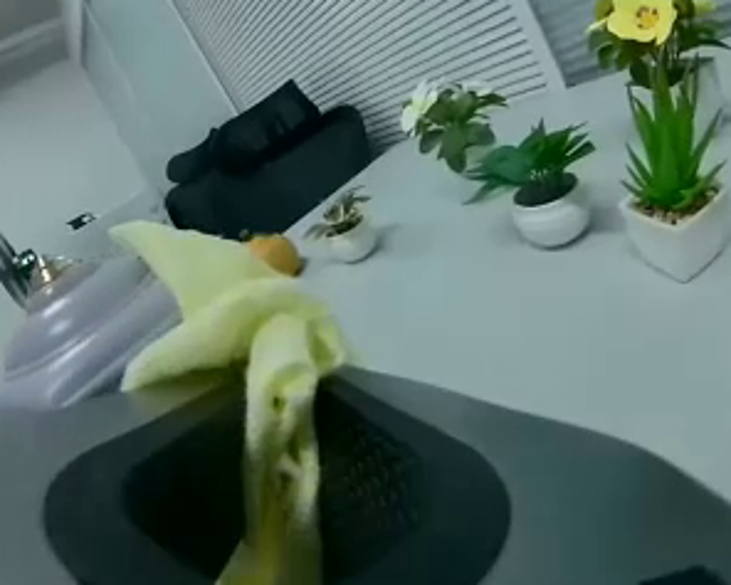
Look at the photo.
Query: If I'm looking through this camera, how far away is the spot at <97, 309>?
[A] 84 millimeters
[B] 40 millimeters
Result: A
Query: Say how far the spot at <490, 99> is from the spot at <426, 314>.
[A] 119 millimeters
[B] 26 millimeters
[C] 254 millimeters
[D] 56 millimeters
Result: C
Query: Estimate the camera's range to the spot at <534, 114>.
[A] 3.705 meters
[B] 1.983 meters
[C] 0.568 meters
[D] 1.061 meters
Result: C
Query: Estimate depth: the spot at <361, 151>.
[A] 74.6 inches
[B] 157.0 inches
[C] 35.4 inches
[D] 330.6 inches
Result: C
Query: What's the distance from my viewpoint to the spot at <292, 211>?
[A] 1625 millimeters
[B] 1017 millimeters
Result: B
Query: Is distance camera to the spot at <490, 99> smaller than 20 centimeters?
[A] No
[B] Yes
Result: A
